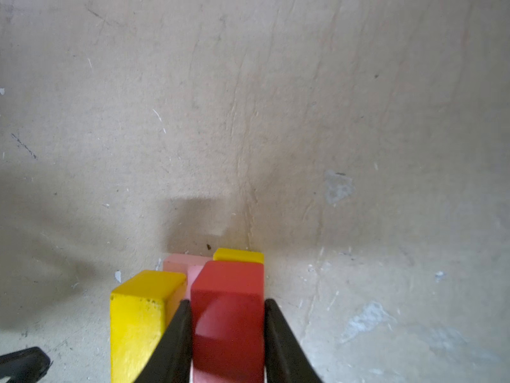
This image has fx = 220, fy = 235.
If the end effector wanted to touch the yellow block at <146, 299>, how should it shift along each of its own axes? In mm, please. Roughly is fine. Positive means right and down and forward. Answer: [-34, -3, 5]
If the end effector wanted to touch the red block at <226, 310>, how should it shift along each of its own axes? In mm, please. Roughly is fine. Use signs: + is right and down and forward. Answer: [2, -14, -8]
